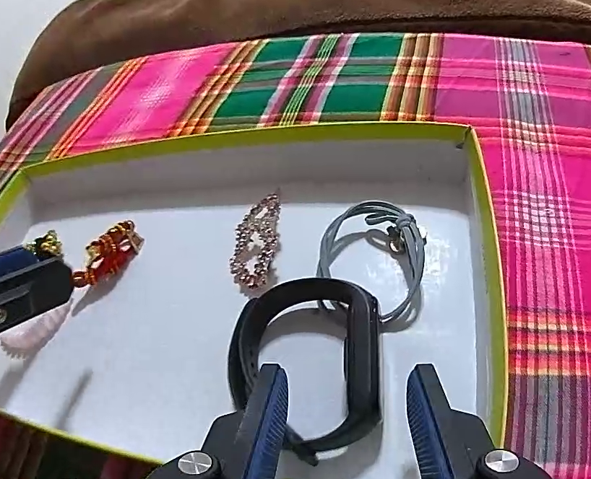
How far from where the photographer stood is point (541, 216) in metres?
0.182

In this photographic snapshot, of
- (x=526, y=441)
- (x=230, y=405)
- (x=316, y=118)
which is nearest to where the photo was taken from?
(x=526, y=441)

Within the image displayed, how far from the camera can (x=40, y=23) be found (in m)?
1.387

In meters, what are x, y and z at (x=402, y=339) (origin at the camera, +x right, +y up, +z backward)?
(0.040, -0.037, -0.160)

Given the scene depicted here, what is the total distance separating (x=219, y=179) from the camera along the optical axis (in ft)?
0.762

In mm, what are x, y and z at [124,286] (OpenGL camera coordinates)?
(-86, -22, -210)

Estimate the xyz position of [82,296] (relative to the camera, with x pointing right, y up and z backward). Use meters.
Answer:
(-0.113, -0.028, -0.213)

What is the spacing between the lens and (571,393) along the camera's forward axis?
5.08 inches

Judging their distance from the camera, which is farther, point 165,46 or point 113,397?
point 165,46

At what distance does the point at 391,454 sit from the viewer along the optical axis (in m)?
0.134

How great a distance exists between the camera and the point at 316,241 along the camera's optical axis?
199 mm

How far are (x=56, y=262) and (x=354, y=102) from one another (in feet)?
0.634

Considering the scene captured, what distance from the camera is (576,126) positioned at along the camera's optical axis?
0.703 feet

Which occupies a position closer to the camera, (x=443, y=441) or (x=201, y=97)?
(x=443, y=441)

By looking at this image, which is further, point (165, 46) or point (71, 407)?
point (165, 46)

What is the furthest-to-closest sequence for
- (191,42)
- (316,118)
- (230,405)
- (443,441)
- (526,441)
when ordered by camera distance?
(191,42), (316,118), (230,405), (526,441), (443,441)

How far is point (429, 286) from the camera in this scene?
0.172 meters

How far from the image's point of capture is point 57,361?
0.625ft

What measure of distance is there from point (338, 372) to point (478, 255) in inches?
2.78

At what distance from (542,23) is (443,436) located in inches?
23.73

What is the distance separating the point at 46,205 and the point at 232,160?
0.487 feet

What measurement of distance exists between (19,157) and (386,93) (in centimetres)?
32.1
